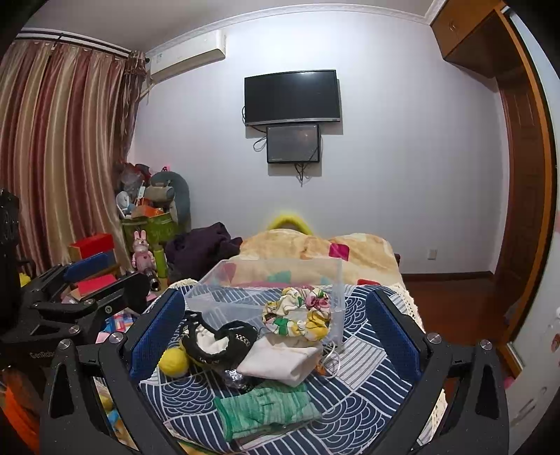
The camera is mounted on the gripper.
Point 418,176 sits 1.38 meters from the camera.
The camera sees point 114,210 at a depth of 1.54 meters.
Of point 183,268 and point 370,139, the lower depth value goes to point 183,268.
